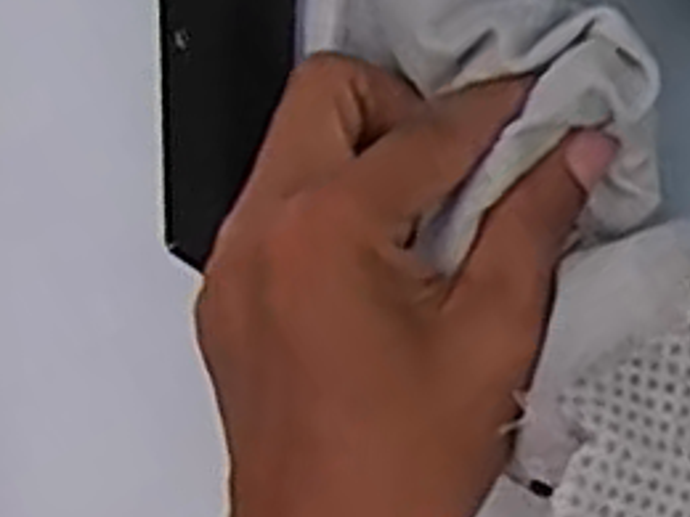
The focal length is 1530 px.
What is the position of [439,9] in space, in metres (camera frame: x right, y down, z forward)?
(0.022, -0.057, 0.351)

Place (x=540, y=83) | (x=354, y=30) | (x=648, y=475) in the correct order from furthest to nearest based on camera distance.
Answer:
(x=354, y=30)
(x=540, y=83)
(x=648, y=475)

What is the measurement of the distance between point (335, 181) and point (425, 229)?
26mm

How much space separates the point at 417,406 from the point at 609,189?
0.08 m

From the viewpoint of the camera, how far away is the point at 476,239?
35.5 centimetres

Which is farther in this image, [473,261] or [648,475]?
[473,261]

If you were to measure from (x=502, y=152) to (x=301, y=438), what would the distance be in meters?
0.08

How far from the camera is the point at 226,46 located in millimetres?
386

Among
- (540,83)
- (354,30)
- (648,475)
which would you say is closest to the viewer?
(648,475)

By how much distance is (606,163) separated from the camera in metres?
0.37

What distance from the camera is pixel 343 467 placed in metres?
0.33

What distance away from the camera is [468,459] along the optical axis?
1.102 ft

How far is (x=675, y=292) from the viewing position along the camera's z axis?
0.33 m

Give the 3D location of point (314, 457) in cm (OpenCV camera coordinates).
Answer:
(-0.7, 4.3, 32.8)

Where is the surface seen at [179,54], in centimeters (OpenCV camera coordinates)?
(-4.2, -5.2, 38.6)

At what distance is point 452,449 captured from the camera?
33.4 cm

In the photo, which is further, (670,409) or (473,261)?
(473,261)

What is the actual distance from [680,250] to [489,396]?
5.3 cm

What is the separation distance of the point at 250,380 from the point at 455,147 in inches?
2.71

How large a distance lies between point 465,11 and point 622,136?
4.8 centimetres

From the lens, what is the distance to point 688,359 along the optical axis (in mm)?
321

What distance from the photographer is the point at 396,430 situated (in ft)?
1.08
